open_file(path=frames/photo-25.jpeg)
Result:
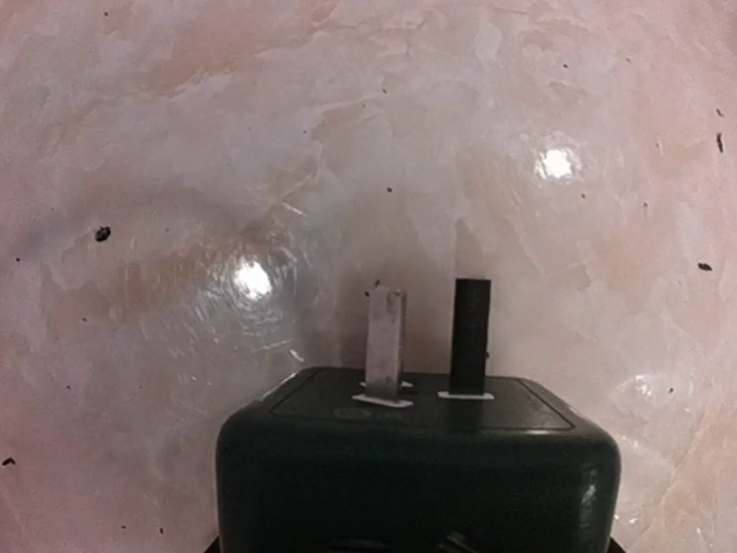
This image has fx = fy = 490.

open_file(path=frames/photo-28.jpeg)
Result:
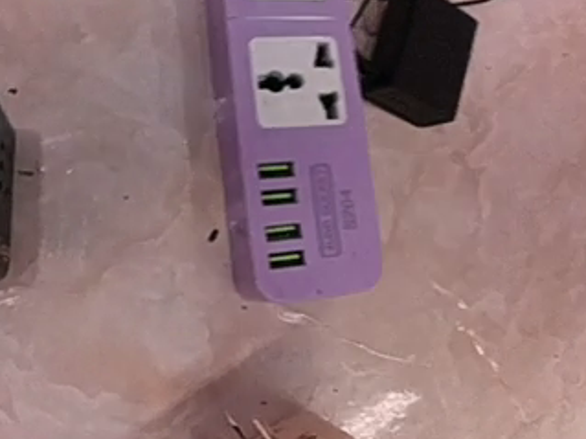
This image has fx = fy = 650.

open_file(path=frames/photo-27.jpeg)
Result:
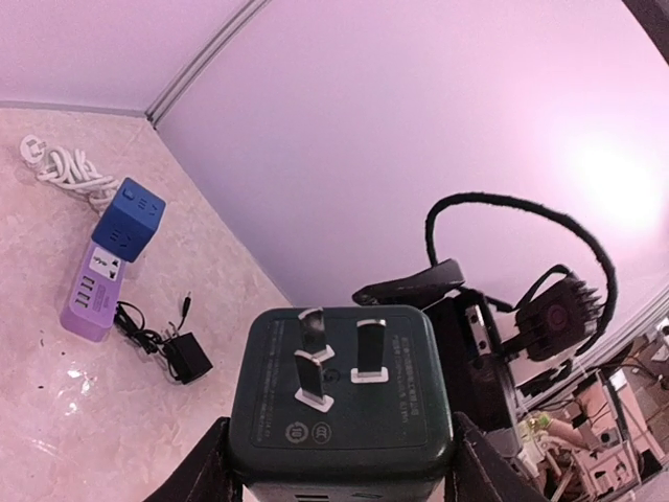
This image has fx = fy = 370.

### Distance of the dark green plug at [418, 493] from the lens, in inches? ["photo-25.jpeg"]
About 2.3 inches

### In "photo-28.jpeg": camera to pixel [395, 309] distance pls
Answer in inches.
About 10.5 inches

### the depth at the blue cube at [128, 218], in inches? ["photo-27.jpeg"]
About 13.4 inches

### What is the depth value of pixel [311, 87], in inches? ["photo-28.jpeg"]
About 9.1 inches

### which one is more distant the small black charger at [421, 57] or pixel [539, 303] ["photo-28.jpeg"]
Pixel [539, 303]

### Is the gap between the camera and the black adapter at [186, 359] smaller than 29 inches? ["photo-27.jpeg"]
Yep

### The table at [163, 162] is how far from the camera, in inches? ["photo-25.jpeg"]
About 4.5 inches

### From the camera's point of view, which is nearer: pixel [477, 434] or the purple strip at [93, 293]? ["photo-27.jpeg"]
Pixel [477, 434]

